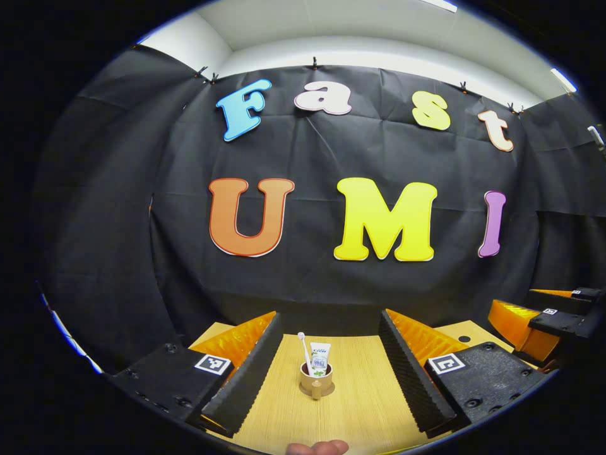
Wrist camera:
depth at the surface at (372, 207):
63.1 centimeters
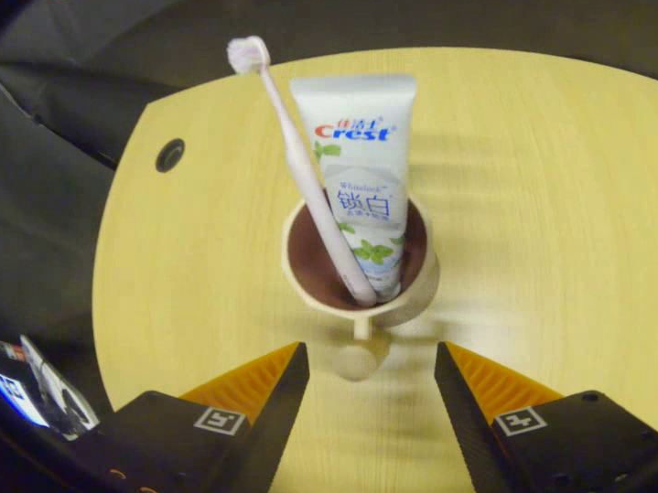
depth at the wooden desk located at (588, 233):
16.1 centimeters
